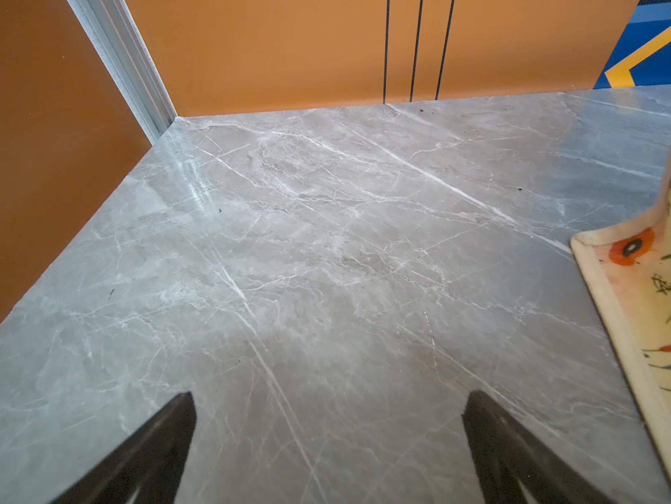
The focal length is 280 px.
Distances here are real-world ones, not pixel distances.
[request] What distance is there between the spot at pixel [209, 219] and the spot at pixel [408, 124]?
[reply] I get 9.6 inches.
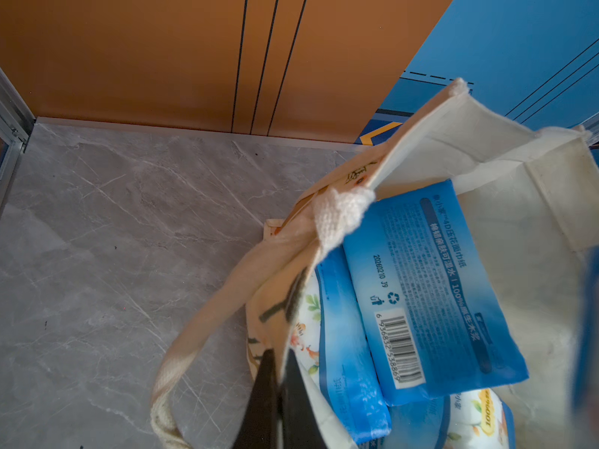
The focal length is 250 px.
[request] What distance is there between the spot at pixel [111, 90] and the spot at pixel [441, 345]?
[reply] I get 20.2 inches.
